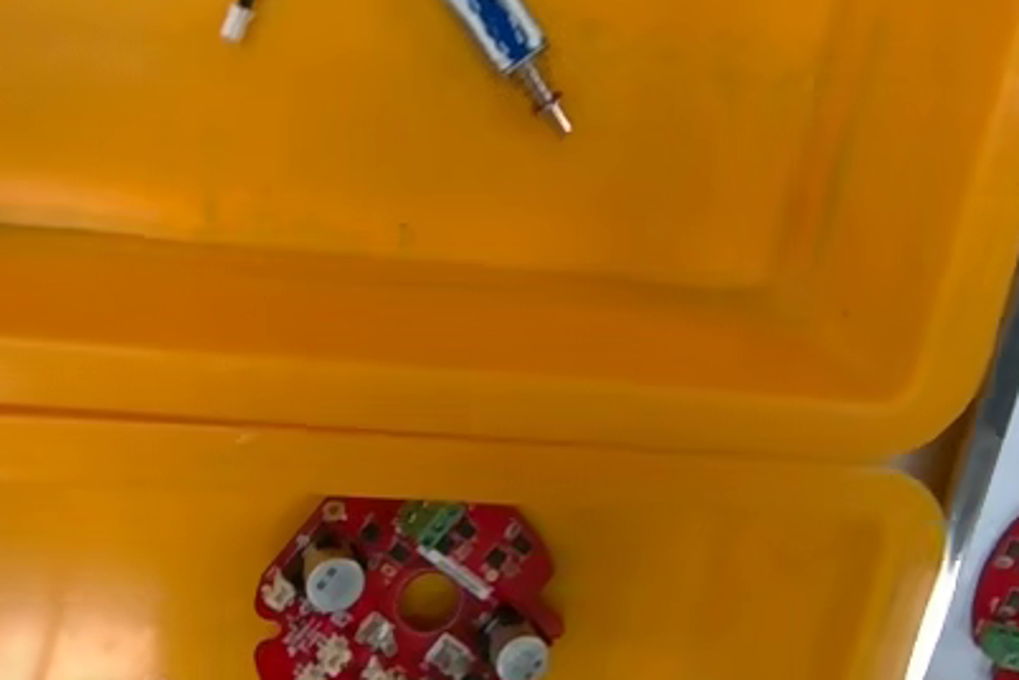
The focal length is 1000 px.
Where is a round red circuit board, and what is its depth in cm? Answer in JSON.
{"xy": [389, 673], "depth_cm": 29.1}
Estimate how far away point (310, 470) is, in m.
0.216
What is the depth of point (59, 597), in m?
0.288
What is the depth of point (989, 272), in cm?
22.3
